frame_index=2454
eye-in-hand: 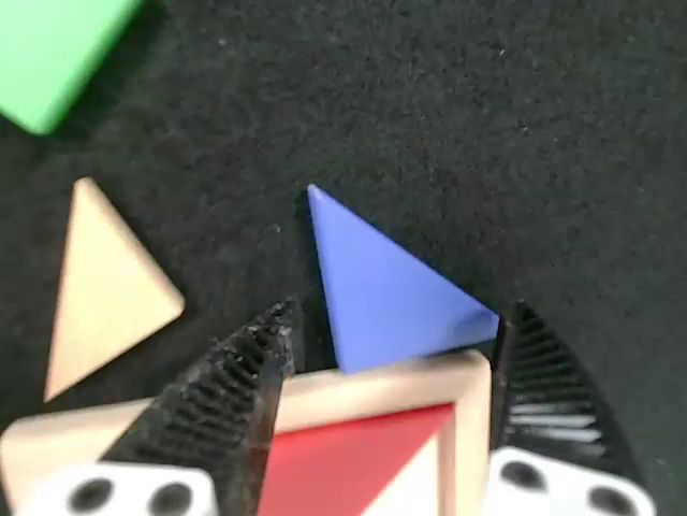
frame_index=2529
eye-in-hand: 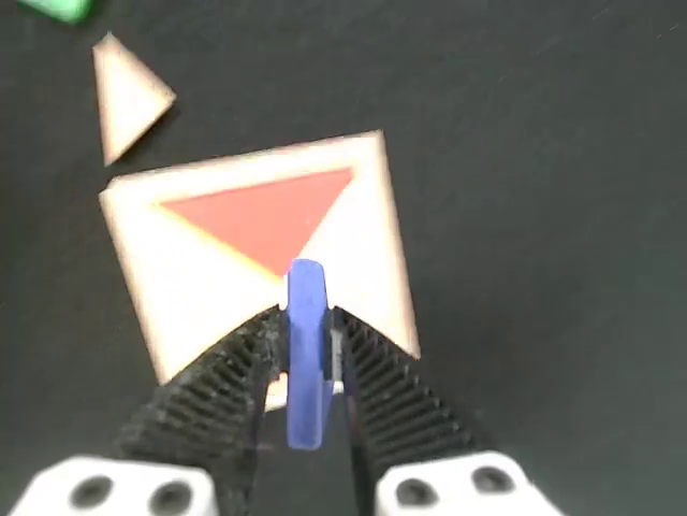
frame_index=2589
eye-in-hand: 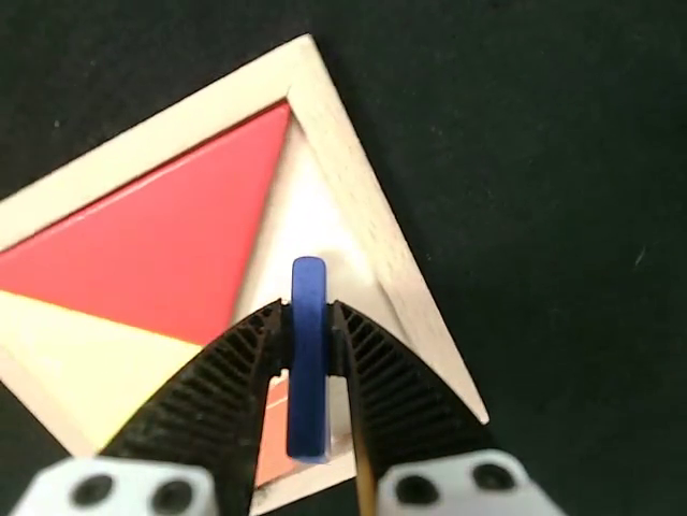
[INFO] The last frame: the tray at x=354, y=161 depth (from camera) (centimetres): 13
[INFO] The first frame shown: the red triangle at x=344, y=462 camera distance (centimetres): 14
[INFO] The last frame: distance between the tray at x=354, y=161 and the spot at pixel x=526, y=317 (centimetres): 7
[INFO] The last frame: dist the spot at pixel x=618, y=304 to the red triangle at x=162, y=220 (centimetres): 13
